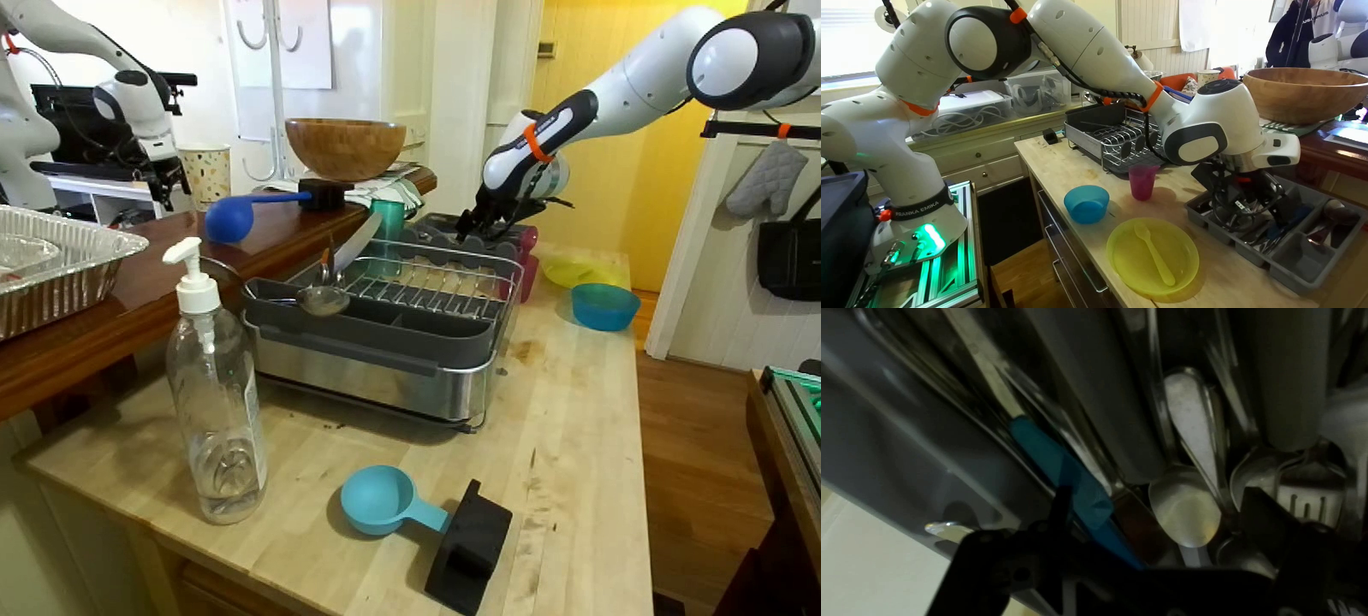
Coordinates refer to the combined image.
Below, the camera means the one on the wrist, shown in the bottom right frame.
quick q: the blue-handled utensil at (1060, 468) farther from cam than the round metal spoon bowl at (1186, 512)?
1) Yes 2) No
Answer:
2
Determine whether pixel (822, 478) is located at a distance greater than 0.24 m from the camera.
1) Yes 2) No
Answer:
2
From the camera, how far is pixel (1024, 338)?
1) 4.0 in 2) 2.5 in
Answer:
1
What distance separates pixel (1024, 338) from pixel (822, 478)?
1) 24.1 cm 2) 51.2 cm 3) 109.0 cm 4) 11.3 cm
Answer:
4
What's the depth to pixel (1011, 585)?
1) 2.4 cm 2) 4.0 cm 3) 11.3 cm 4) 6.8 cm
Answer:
3
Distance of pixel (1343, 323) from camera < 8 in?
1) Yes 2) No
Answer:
1
